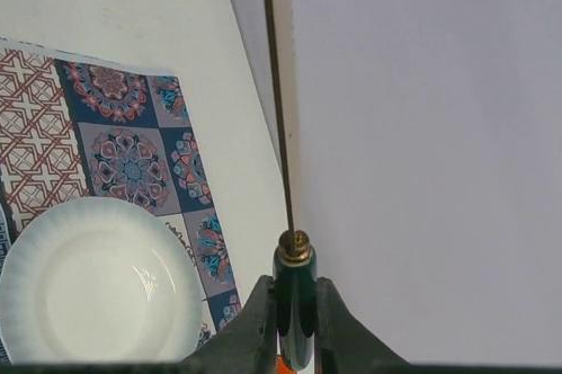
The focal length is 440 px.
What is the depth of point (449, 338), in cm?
69.8
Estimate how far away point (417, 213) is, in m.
0.701
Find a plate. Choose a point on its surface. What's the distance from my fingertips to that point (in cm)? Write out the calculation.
Where the fingertips would meet: at (298, 284), depth ≈ 14.9 cm
Plate: at (99, 285), depth ≈ 44.0 cm
Ahead = object depth - fingertip depth = 44.0 - 14.9 = 29.1 cm
Right of the fingertips ≈ -20.3 cm
Down from the fingertips ≈ 3.5 cm
Total distance = √(ahead² + right² + down²) = √(29.1² + (-20.3)² + 3.5²) = 35.7 cm
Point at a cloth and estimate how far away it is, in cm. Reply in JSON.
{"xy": [46, 127], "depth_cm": 44.6}
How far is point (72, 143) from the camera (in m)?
0.465
